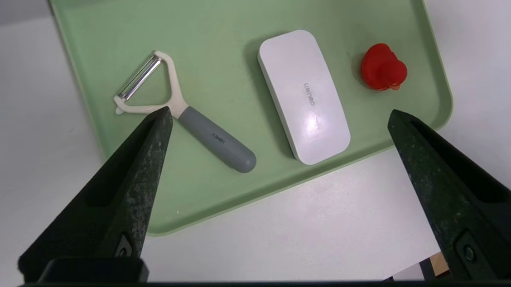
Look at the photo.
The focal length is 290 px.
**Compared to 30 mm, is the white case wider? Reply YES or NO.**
YES.

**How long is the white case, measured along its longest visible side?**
130 mm.

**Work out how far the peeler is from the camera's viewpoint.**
271 mm.

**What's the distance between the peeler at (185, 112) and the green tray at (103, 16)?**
121 mm.

